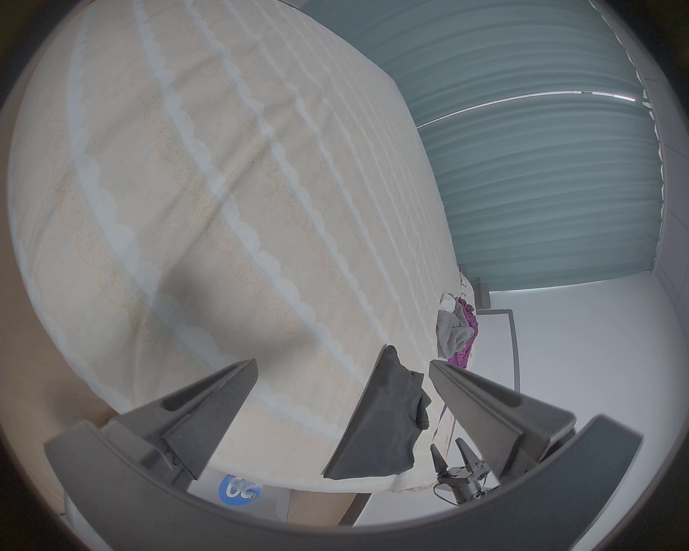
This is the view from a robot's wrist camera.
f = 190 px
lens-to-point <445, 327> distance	56.6 cm.
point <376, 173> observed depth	32.2 cm.
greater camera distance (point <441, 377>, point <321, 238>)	Point <321, 238>.
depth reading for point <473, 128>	94.6 cm.
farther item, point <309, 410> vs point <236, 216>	Point <309, 410>.
